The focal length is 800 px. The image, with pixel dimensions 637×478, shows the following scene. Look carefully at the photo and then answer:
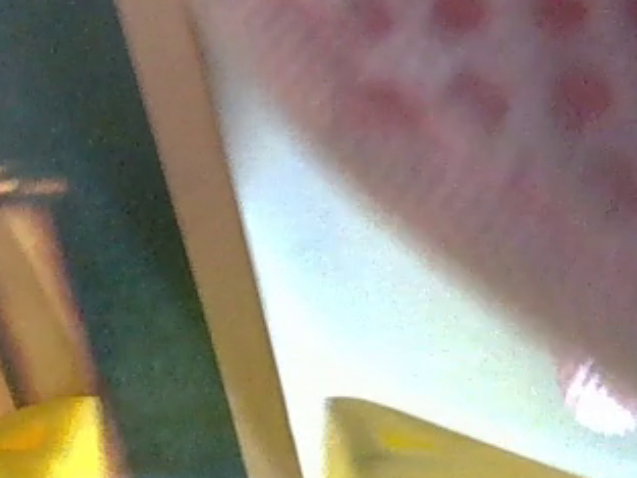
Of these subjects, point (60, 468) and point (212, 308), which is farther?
point (212, 308)

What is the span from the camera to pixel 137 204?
0.098 m

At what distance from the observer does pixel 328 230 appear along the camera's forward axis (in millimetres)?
99

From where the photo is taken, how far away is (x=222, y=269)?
101 mm

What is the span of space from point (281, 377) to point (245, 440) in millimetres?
10

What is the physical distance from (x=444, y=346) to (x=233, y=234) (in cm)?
2.9

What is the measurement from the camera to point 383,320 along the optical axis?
0.337ft

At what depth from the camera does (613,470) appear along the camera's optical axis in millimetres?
104

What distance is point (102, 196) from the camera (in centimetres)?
9.7

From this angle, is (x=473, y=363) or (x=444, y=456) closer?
(x=444, y=456)

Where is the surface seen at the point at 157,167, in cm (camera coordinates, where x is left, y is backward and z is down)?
(2.0, -9.6, -0.9)

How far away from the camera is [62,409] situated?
0.276 feet

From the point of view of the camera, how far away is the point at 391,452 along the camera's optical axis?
3.19 inches

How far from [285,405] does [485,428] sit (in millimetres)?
25

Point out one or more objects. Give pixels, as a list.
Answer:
- pink backpack [511,9]

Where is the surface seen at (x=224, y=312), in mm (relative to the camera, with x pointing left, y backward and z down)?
(12, -104, 9)
